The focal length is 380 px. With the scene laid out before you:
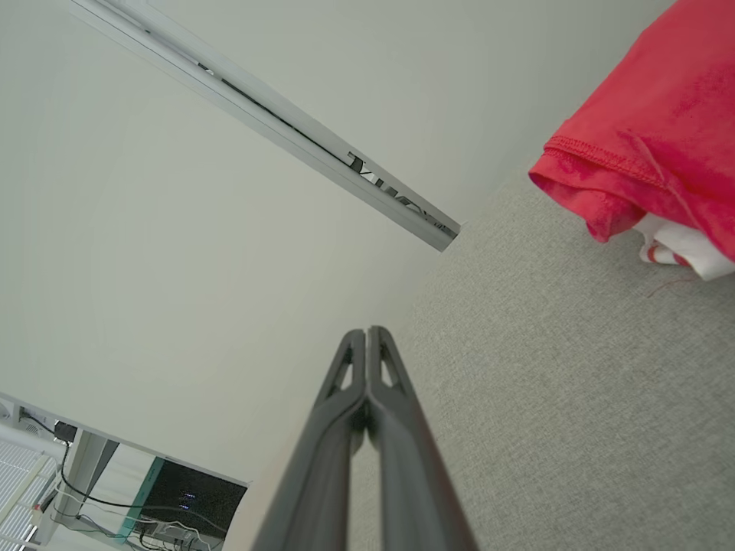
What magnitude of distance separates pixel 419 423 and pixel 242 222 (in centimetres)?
75.9

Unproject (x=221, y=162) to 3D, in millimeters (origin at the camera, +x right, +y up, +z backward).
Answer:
(-273, 210, -717)

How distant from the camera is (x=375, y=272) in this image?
0.814m

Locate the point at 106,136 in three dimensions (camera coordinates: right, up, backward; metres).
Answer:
(-0.480, 0.255, -0.698)

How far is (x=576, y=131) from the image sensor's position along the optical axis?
208mm

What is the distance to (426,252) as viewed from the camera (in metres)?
0.790

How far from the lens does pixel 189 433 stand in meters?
1.063

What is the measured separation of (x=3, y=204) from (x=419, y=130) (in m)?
0.851

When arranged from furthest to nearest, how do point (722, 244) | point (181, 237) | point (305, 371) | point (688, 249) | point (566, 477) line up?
point (305, 371) > point (181, 237) > point (566, 477) > point (688, 249) > point (722, 244)

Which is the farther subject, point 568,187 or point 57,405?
point 57,405

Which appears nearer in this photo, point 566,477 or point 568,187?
point 566,477

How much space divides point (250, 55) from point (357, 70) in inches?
6.99

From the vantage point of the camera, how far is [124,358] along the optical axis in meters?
0.936

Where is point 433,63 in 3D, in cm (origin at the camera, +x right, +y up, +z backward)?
(10.7, 34.5, -64.0)

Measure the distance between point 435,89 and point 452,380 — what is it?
1.761ft

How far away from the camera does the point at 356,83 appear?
2.156 feet

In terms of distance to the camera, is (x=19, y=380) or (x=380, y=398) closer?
(x=380, y=398)

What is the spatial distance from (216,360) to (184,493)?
1114 mm

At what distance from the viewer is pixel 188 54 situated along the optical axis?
64.3cm

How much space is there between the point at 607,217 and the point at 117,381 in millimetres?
1153

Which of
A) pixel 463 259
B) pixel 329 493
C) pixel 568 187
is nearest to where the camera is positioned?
pixel 329 493

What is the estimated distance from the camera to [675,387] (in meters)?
0.166

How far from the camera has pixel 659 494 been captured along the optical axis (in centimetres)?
15.0
